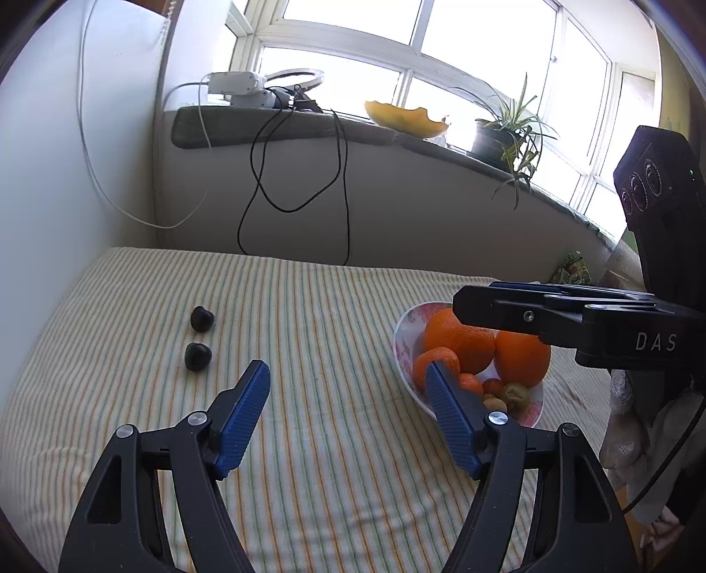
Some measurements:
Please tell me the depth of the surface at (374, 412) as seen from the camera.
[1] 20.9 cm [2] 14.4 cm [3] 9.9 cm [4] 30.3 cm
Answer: 1
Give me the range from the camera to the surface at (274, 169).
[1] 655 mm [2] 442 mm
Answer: 2
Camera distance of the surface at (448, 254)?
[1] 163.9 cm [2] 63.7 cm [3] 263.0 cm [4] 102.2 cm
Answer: 2
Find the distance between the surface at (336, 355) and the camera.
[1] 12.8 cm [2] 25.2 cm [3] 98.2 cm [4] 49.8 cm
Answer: 2
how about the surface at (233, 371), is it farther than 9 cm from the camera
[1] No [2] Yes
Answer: 2
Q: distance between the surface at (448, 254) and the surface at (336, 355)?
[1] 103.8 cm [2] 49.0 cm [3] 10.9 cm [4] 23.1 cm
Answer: 2
